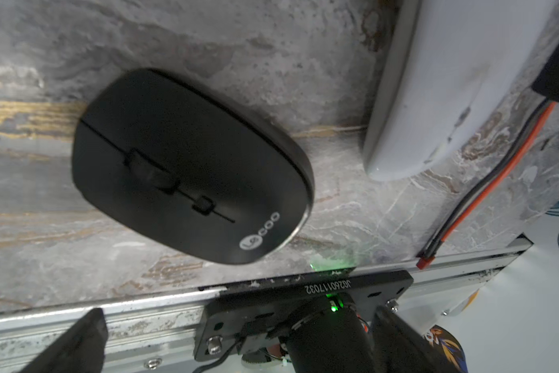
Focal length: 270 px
Determine the vertical component, in the gripper camera image, of the black mouse @ (x=190, y=168)'s offset from the gripper's pointing line. Answer in cm.
Offset is 4.8 cm up.
Could you tell me how far to the left or right the black mouse @ (x=190, y=168) is from the fingers (cm)?
Something like 1.8 cm left.
Tell me the along-axis distance from the gripper's tips to the black mouse @ (x=190, y=168). Answer in cm.
The black mouse @ (x=190, y=168): 1.7 cm.
